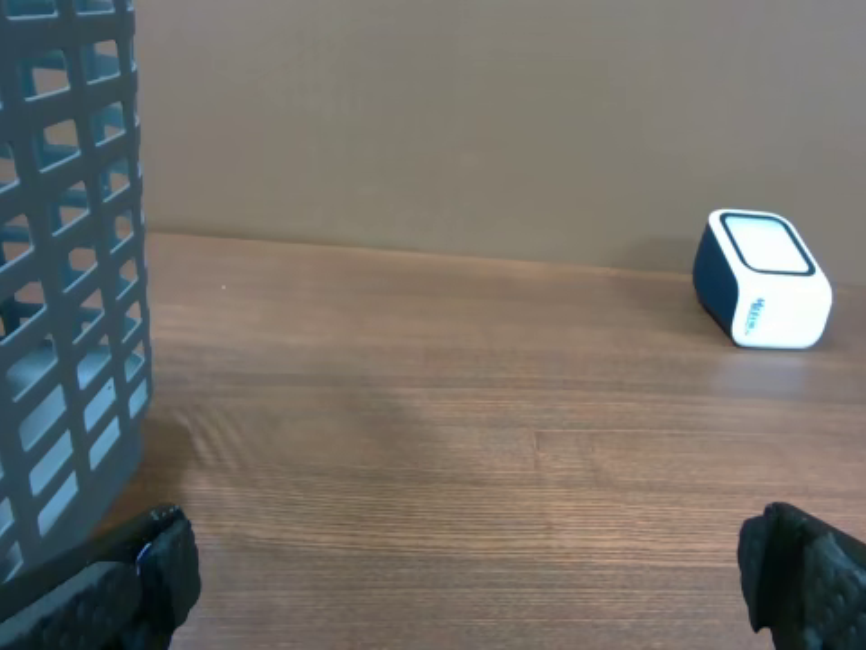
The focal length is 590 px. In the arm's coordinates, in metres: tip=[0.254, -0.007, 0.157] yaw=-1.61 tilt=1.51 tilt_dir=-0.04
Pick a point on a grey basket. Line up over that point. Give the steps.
Grey basket: pixel (20, 181)
Going straight down, the gripper lands: below the picture
Error right in the picture ≈ -0.149 m
Error up in the picture ≈ 0.118 m
Picture right, in the arm's axes = (cos(yaw), sin(yaw)) = (cos(-1.61), sin(-1.61)) = (-0.039, -0.999)
Picture up, in the arm's axes = (-sin(yaw), cos(yaw)) = (0.999, -0.039)
Move = error right × picture right + error up × picture up = -0.149 × (-0.039, -0.999) + 0.118 × (0.999, -0.039) = (0.124, 0.144) m
Goal = tip + move = (0.254, -0.007) + (0.124, 0.144) = (0.378, 0.137) m
Length of the move = √(0.124² + 0.144²) = 0.190 m
Lined up already (within 0.02 m)? 0.190 ≥ 0.02, so no
